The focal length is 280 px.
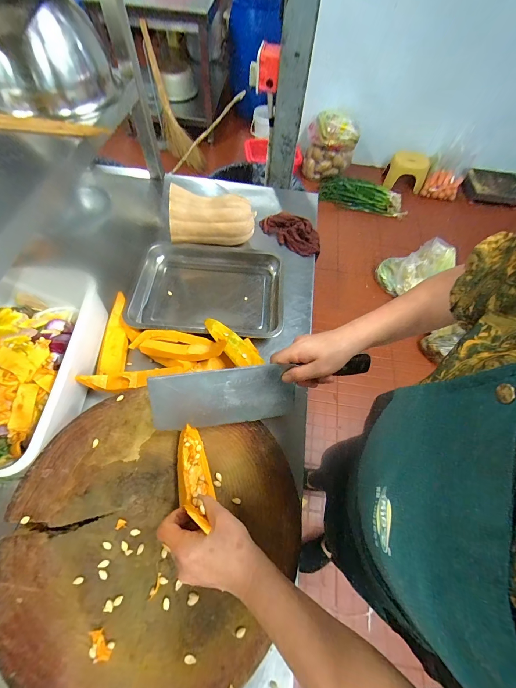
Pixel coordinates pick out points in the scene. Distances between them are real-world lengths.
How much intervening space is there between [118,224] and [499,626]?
0.929m

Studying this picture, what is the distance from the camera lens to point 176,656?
1.084 ft

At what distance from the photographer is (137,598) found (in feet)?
1.170

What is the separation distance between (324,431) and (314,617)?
1154 mm

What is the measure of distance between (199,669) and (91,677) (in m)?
0.120

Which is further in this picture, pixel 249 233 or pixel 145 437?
pixel 249 233

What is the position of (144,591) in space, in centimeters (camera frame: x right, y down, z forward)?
(-14.3, 31.4, 36.0)

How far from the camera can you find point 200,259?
752mm

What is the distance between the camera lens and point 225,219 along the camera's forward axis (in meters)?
0.718

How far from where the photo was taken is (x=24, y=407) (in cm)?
48.0

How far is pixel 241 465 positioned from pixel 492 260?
0.426 meters

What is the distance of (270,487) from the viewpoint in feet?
1.395

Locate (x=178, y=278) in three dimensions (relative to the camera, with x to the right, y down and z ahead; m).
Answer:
(-0.207, -0.172, 0.740)

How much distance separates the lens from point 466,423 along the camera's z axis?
8.66 inches

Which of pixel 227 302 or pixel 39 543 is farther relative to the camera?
pixel 227 302

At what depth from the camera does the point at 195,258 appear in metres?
0.754

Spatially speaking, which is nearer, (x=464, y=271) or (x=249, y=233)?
(x=464, y=271)

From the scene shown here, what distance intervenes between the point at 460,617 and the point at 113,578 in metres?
0.389

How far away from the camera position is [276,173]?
102.2 centimetres

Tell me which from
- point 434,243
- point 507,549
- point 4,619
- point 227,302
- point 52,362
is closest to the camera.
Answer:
point 507,549

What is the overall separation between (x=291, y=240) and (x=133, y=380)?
56.9 centimetres

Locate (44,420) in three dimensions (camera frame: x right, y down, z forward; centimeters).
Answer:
(-35.6, 12.8, 47.4)

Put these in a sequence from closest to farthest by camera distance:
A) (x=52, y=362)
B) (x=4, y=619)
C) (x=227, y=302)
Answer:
(x=4, y=619) → (x=52, y=362) → (x=227, y=302)
